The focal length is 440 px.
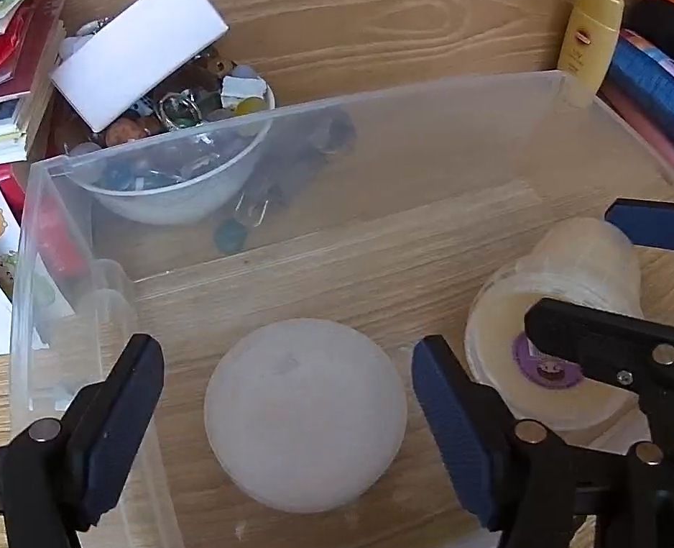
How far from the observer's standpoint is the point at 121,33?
13.7 centimetres

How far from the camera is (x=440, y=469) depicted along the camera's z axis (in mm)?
154

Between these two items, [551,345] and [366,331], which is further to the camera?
[366,331]

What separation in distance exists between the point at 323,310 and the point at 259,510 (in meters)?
0.089

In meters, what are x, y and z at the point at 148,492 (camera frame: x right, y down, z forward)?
(-0.065, 0.080, 0.134)

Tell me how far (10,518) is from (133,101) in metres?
0.159

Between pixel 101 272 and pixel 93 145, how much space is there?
5.5 centimetres

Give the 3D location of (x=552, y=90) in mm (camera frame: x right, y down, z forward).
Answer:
(116, -92, 198)

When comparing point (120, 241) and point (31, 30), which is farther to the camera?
point (120, 241)

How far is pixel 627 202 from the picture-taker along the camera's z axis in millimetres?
152

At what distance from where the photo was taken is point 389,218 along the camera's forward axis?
0.225 m

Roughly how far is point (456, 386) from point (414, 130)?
12.9cm

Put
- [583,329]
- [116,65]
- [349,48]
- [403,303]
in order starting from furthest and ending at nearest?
[349,48], [403,303], [116,65], [583,329]

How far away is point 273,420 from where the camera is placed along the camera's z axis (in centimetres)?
12.9

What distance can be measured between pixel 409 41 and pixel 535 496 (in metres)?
0.282

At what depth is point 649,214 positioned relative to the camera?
0.470 feet

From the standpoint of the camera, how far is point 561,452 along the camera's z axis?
0.069m

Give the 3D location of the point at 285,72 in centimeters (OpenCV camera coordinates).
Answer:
(-3.0, -12.4, 25.2)

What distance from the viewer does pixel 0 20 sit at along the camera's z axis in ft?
0.284

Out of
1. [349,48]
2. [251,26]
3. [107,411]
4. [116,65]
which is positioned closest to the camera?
[107,411]

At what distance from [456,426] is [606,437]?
0.412 ft

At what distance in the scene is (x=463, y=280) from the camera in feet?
0.674

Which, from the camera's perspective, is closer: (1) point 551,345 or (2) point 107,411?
(2) point 107,411
